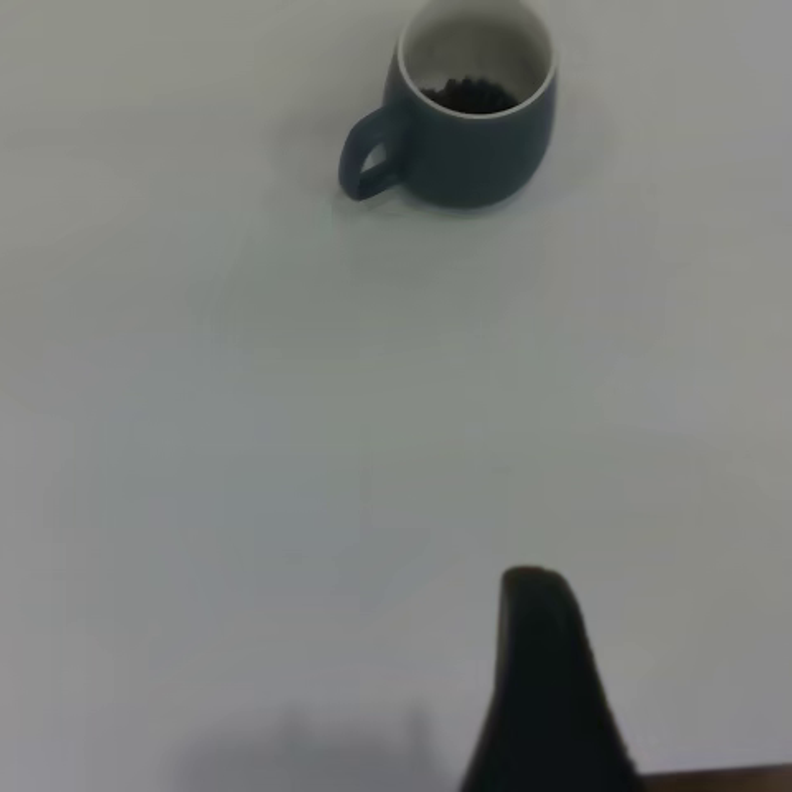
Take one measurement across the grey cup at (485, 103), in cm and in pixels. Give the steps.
Physical size ≈ 8.7 cm
Endpoints: (385, 96), (553, 108)
Size in pixels = √((553 − 385)² + (108 − 96)²) = 168 px
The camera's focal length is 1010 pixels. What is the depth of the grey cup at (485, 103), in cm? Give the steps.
Distance from the camera = focal length × physical size / size in pixels = 1010 × 8.7 / 168 = 52.3 cm
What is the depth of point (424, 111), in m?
0.505
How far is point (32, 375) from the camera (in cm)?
54.8
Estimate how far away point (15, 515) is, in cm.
52.5
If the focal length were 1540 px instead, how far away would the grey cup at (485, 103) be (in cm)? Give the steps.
Distance from the camera = focal length × physical size / size in pixels = 1540 × 8.7 / 168 = 79.7 cm
